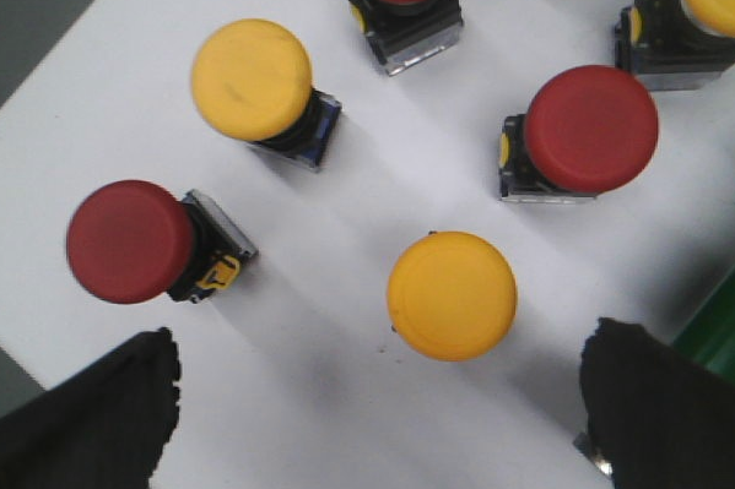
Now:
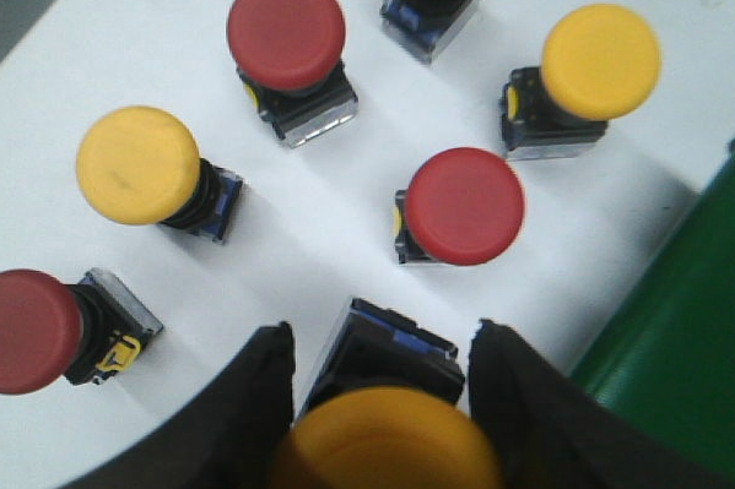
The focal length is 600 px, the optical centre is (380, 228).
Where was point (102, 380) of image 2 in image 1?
[199, 299]
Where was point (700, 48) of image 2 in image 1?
out of view
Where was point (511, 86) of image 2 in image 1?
[633, 8]
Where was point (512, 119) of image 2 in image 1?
[634, 42]
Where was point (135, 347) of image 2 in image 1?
[235, 267]
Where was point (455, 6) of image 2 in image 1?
out of view
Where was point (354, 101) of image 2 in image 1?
[460, 25]
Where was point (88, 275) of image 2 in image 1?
[190, 195]
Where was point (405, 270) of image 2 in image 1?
[504, 204]
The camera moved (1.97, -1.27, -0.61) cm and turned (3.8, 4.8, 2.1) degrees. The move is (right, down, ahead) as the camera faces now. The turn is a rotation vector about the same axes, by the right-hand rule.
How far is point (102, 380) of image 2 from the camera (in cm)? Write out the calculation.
In image 1: (199, 299)
Lens distortion: small
Corrected for the turn = (199, 299) rotated by (-3.8, -4.8, -2.1) degrees = (144, 350)
Parallax in x = 144 - 102 = 42 px
Pixels from centre = 144 - 380 = -236 px
Depth = (focal length × move right - pixels from centre × move ahead) / parallax = (600 × 1.97 - (-236) × (-0.61)) / 42 = (1182 - 143.96) / 42 = 1038.04 / 42 = 24.7 cm
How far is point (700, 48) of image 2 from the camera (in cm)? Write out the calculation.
In image 1: out of view, so can't triangulate
Depth ≈ 27.8 cm
